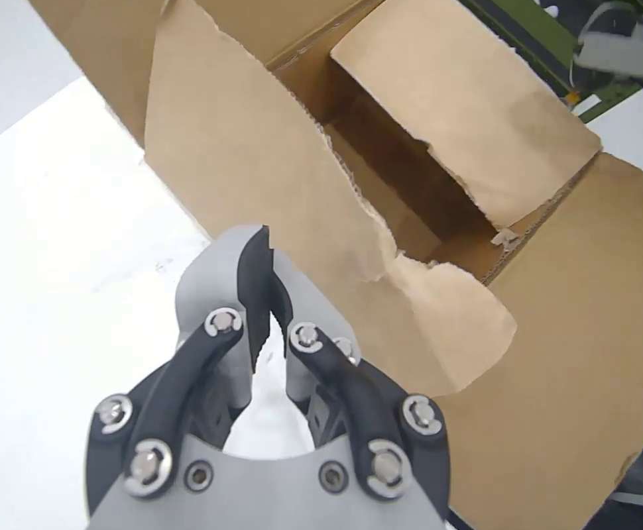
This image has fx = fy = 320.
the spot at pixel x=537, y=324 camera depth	22.6 cm
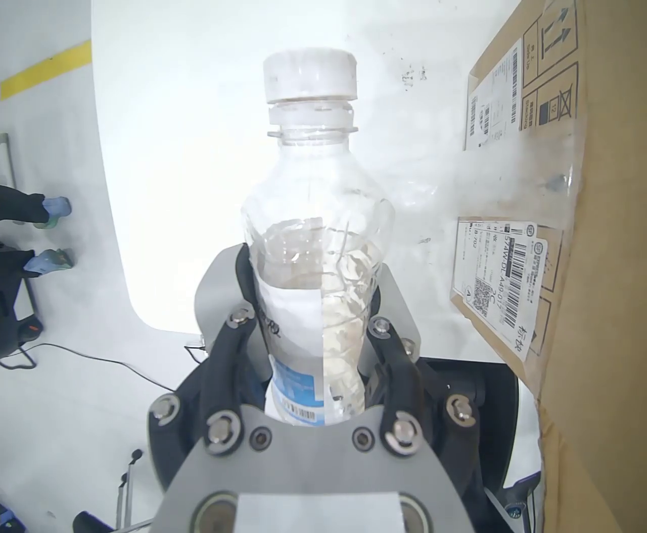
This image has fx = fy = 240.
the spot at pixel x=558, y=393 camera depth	10.9 cm
